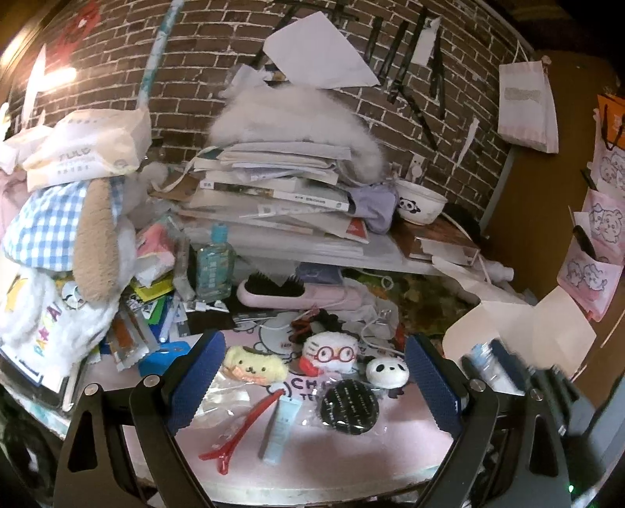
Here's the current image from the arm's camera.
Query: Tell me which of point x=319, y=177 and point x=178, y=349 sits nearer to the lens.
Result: point x=178, y=349
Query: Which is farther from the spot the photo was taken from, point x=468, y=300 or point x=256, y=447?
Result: point x=468, y=300
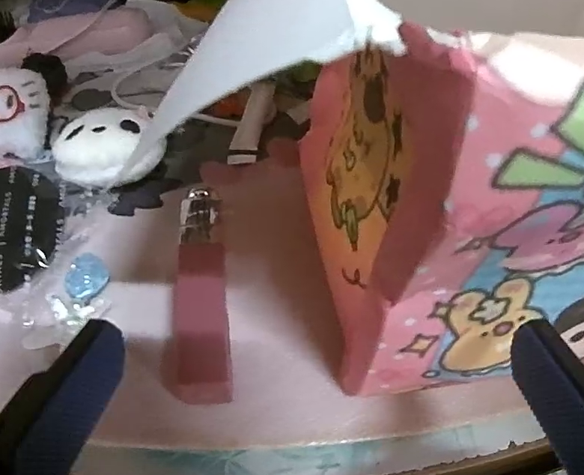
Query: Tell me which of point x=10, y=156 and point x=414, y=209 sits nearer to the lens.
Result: point x=414, y=209
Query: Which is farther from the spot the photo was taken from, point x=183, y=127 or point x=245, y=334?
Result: point x=183, y=127
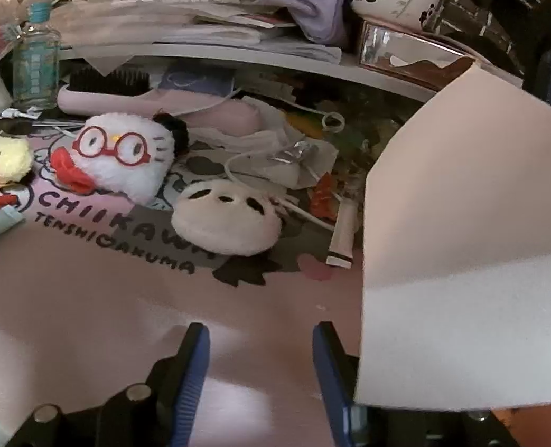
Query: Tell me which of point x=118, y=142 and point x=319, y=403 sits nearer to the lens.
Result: point x=319, y=403
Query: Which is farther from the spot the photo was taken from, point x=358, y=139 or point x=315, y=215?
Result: point x=358, y=139
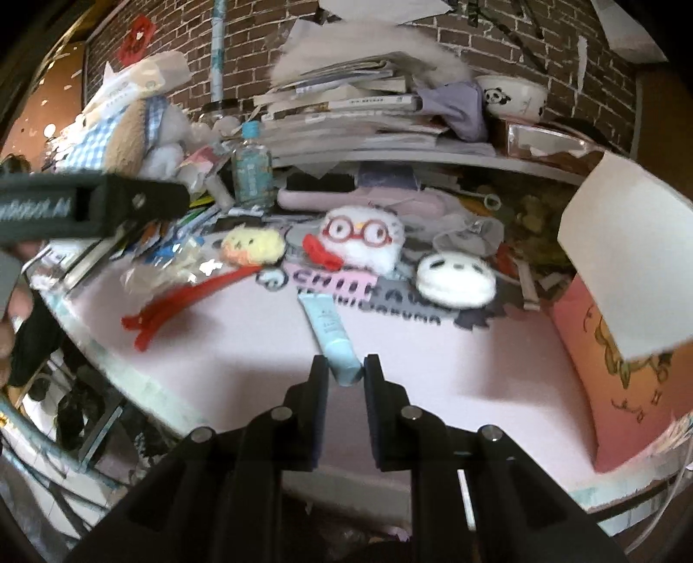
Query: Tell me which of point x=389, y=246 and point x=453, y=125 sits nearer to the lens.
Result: point x=389, y=246
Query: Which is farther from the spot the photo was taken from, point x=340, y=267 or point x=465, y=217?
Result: point x=465, y=217
